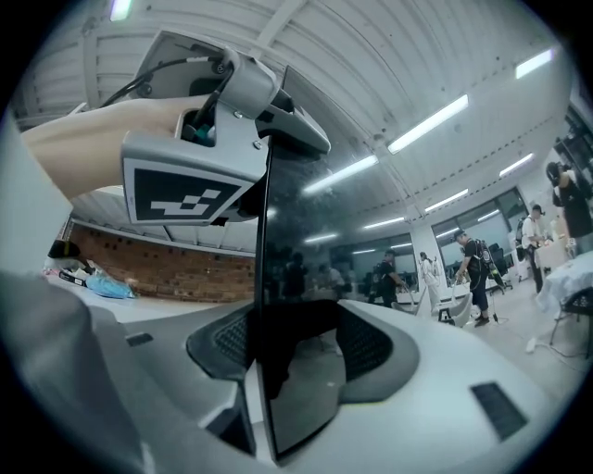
nearer to lens (the point at column 235, row 293 / the point at column 195, row 289) ... The point at column 195, row 289
depth to the point at column 212, row 286 ... 0.90 m
sensor-to-point at column 191, row 256 distance ... 0.87 m
range to the point at column 195, row 271 ... 0.86 m
